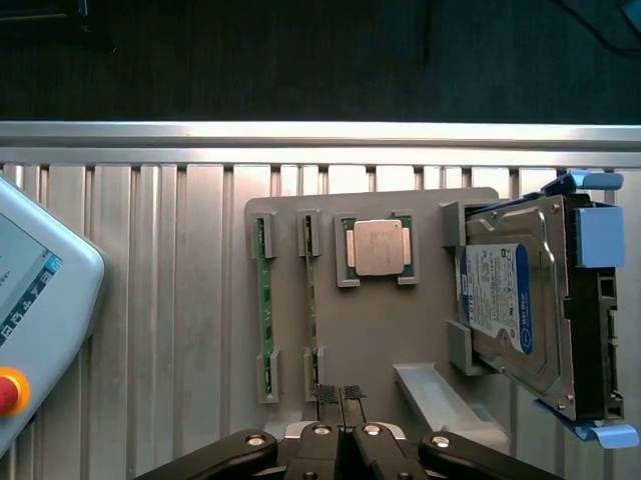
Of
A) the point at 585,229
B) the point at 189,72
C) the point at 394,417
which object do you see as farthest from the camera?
the point at 189,72

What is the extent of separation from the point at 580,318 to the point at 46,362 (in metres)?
0.347

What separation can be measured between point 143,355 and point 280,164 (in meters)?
0.198

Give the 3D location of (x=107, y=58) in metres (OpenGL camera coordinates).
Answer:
(-0.657, 0.578, -1.209)

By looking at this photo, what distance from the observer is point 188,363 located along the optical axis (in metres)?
0.328

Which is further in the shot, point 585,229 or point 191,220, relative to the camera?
point 191,220

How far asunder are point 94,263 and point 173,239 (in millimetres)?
62

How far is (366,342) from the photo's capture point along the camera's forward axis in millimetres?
320

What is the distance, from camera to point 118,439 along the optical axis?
0.328 meters

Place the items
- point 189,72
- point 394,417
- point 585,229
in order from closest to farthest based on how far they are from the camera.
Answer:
point 585,229
point 394,417
point 189,72

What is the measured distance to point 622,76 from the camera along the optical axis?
1205mm

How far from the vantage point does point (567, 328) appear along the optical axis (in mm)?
174

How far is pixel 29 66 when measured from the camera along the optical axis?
3.962 ft

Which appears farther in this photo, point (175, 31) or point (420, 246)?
point (175, 31)

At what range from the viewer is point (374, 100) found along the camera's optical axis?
3.921ft

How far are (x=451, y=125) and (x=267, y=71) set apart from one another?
1.008m

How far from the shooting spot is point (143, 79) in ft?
3.952

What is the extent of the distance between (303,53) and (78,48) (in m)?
0.701

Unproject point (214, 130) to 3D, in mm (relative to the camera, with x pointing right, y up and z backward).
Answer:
(-89, 97, -333)

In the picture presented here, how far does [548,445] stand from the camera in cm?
32.6

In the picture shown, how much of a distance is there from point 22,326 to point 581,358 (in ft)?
1.189

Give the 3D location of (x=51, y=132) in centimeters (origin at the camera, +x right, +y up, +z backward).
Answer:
(-22.9, 9.6, -33.3)
